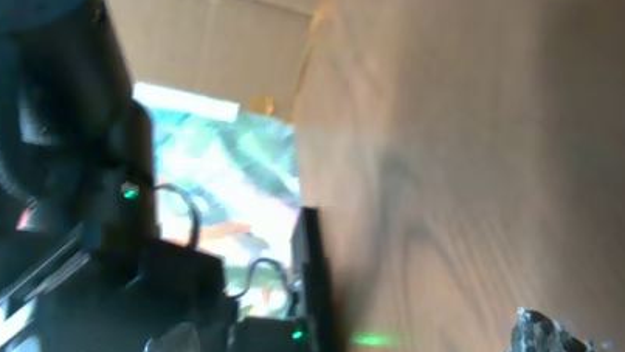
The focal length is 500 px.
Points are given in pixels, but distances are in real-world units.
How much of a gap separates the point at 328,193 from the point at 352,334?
0.702 feet

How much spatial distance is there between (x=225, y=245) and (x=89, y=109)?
38.25 inches

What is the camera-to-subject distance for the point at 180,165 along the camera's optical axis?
102.9 cm

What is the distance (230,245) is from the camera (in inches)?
45.80

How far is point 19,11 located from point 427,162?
0.265 meters

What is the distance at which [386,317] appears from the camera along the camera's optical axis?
0.388m

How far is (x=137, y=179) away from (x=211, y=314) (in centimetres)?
7.6

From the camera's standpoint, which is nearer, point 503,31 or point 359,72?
point 503,31

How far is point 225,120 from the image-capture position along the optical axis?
98.5 cm

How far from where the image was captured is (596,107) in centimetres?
21.1

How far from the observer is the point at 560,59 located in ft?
0.786

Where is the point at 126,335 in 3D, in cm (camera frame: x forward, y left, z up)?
(19.4, 7.0, -6.1)

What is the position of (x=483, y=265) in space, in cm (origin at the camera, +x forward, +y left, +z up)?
(27.2, -9.5, -5.0)

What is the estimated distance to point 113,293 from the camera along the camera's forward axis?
0.624 feet

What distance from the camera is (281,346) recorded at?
19.07 inches

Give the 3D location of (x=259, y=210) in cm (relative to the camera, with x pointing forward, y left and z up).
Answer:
(110.9, 11.3, -7.5)

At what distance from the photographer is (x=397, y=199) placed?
1.338 feet

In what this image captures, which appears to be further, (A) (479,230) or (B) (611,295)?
(A) (479,230)

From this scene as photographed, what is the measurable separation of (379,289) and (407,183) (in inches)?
3.59

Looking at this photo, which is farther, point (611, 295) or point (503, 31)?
point (503, 31)

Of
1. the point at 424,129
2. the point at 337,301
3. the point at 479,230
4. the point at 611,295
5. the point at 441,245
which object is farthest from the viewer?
the point at 337,301

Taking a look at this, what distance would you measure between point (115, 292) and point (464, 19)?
28.4 centimetres

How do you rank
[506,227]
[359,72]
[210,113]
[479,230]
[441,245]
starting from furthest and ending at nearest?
1. [210,113]
2. [359,72]
3. [441,245]
4. [479,230]
5. [506,227]
